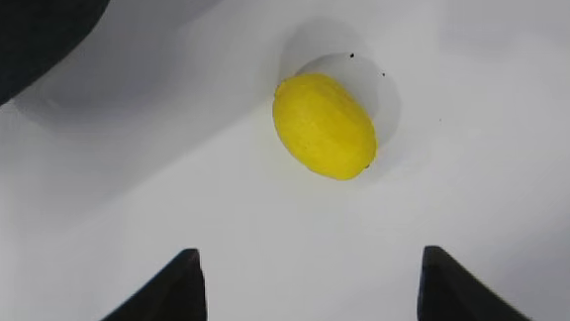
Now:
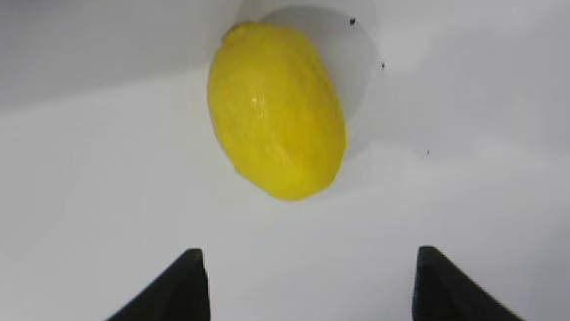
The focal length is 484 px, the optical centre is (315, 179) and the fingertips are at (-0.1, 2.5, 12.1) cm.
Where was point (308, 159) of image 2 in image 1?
[351, 148]
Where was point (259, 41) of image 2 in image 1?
[298, 86]
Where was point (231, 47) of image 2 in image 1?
[280, 97]
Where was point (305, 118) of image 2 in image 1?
[340, 122]
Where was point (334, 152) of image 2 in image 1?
[369, 140]
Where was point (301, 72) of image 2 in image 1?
[330, 96]
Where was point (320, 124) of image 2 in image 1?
[351, 123]
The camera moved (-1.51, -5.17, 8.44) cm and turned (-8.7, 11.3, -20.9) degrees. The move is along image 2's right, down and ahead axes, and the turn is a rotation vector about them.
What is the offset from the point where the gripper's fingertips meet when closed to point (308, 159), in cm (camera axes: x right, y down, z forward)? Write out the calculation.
In image 1: (351, 148)
Lens distortion: small
With the camera's turn undone = (351, 148) rotated by (8.7, -11.3, 20.9) degrees = (279, 72)
Parallax in y = 72 − 159 = -87 px
Pixels from centre = 72 − 179 = -107 px
Depth = (focal length × move down − pixels from centre × move ahead) / parallax = (484 × (-5.17) − (-107) × 8.44) / (-87) = (-2502.28 − (-903.08)) / (-87) = -1599.2 / (-87) = 18.4 cm
Right of the camera = (x − centre x) × depth / focal length = (308 − 315) × 18.4 / 484 = -0.3 cm
Down from the camera = (y − centre y) × depth / focal length = (159 − 179) × 18.4 / 484 = -0.8 cm
Offset = (right, down, depth) − fingertips = (-0.3, -0.8, 18.4) − (-0.1, 2.5, 12.1) = (-0.2, -3.3, 6.3) cm
Between the fingers? no
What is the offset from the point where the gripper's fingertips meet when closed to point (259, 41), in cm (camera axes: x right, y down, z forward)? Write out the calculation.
In image 1: (298, 86)
Lens distortion: small
With the camera's turn undone = (298, 86) rotated by (8.7, -11.3, 20.9) degrees = (251, -12)
Parallax in y = -12 − 41 = -53 px
Pixels from centre = -12 − 179 = -191 px
Depth = (focal length × move down − pixels from centre × move ahead) / parallax = (484 × (-5.17) − (-191) × 8.44) / (-53) = (-2502.28 − (-1612.04)) / (-53) = -890.24 / (-53) = 16.8 cm
Right of the camera = (x − centre x) × depth / focal length = (259 − 315) × 16.8 / 484 = -1.9 cm
Down from the camera = (y − centre y) × depth / focal length = (41 − 179) × 16.8 / 484 = -4.8 cm
Offset = (right, down, depth) − fingertips = (-1.9, -4.8, 16.8) − (-0.1, 2.5, 12.1) = (-1.8, -7.3, 4.7) cm
Between the fingers? no
